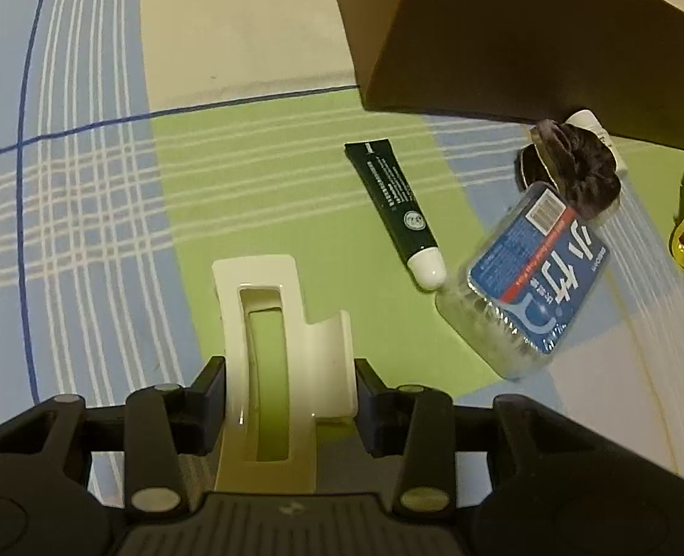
How far away does the dark green tube sit from the point where this was shot? Roughly is fine. It may not be in the frame, in which case answer n/a.
21 cm from the camera.

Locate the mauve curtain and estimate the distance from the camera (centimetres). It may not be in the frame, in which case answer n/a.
n/a

distance from camera to the blue label? Roughly is fine. It may not be in the frame, in which case answer n/a.
Approximately 18 cm.

Work out how far the box at (514, 29) is from point (353, 275). Roughly is fine. It may not be in the frame, in which case answer n/a.
approx 14 cm

Locate a dark scrunchie and estimate the distance from the camera (centimetres). It may not be in the frame, in which case answer n/a.
(576, 166), 23 cm

